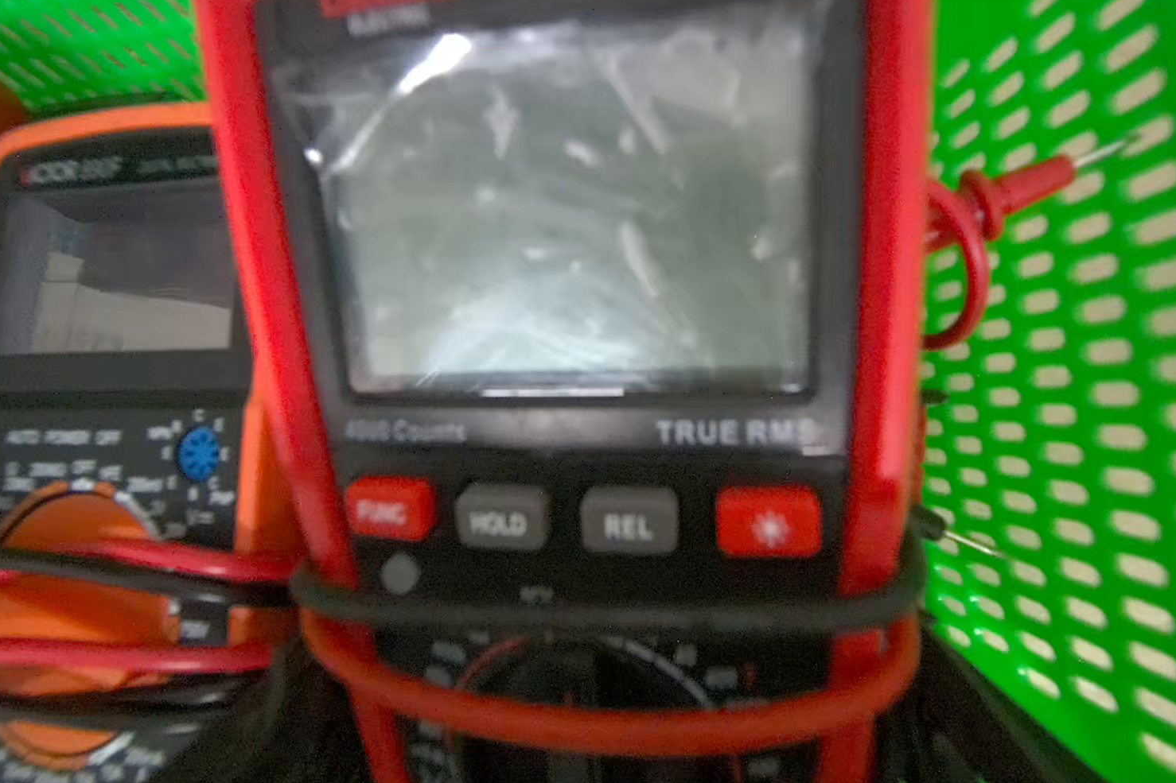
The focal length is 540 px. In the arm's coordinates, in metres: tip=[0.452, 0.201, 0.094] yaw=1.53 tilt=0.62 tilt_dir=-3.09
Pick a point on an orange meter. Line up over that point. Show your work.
Orange meter: at (99, 338)
Spot straight below the gripper: (625, 654)
Gap right in the image ~ -0.102 m
Gap up in the image ~ 0.052 m
Image right, in the arm's axes = (cos(yaw), sin(yaw)) = (cos(1.53), sin(1.53)) = (0.041, 0.999)
Image up, in the arm's axes = (-sin(yaw), cos(yaw)) = (-0.999, 0.041)
Move = gap right * image right + gap up * image up = -0.102 * (0.041, 0.999) + 0.052 * (-0.999, 0.041) = (-0.056, -0.100) m
Target = tip + move = (0.452, 0.201) + (-0.056, -0.100) = (0.396, 0.101) m
Distance to move = sqrt((-0.056)**2 + (-0.100)**2) = 0.115 m
Already lined up (within 0.02 m)? 0.115 >= 0.02, so no
